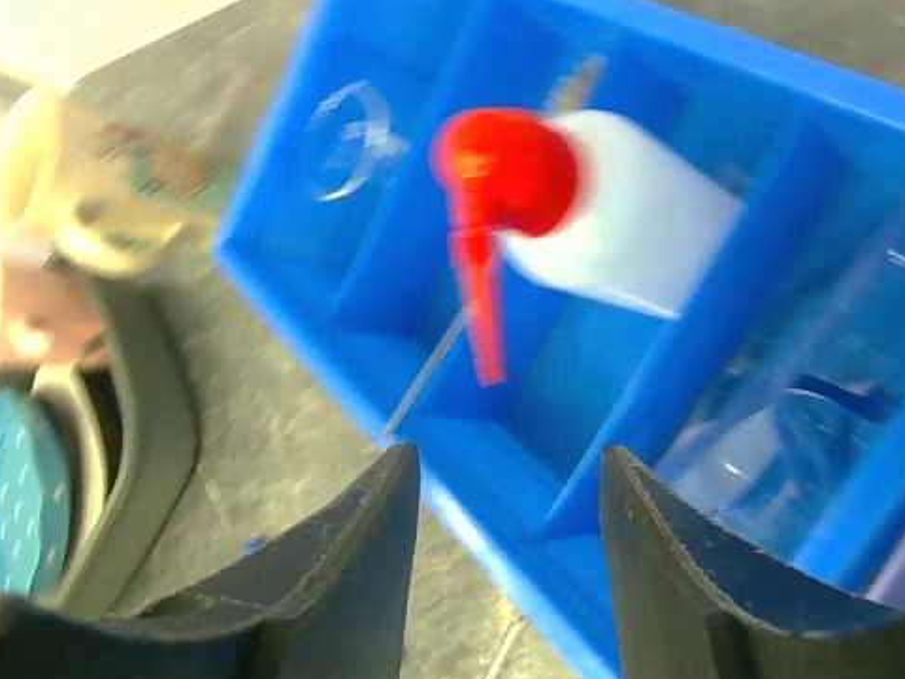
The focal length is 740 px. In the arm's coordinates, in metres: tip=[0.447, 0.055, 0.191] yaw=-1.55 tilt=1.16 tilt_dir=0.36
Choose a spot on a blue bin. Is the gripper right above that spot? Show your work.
Blue bin: at (432, 23)
Where the gripper would land: (785, 476)
Gap right in the image ≈ -0.161 m
Gap up in the image ≈ 0.246 m
Image right, in the arm's axes = (cos(yaw), sin(yaw)) = (cos(-1.55), sin(-1.55)) = (0.021, -1.000)
Image up, in the arm's axes = (-sin(yaw), cos(yaw)) = (1.000, 0.021)
Move = gap right × image right + gap up × image up = -0.161 × (0.021, -1.000) + 0.246 × (1.000, 0.021) = (0.243, 0.166) m
Target = tip + move = (0.447, 0.055) + (0.243, 0.166) = (0.690, 0.221) m
Length of the move = √(0.243² + 0.166²) = 0.294 m
Lined up (within 0.02 m)? 0.294 ≥ 0.02, so no
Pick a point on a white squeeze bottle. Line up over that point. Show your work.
White squeeze bottle: at (587, 202)
Where the gripper would land: (785, 476)
Gap right in the image ≈ -0.015 m
Gap up in the image ≈ 0.078 m
Image right, in the arm's axes = (cos(yaw), sin(yaw)) = (cos(-1.55), sin(-1.55)) = (0.021, -1.000)
Image up, in the arm's axes = (-sin(yaw), cos(yaw)) = (1.000, 0.021)
Move = gap right × image right + gap up × image up = -0.015 × (0.021, -1.000) + 0.078 × (1.000, 0.021) = (0.078, 0.017) m
Target = tip + move = (0.447, 0.055) + (0.078, 0.017) = (0.525, 0.072) m
Length of the move = √(0.078² + 0.017²) = 0.080 m
Lined up to begin with (within 0.02 m)? 0.080 ≥ 0.02, so no
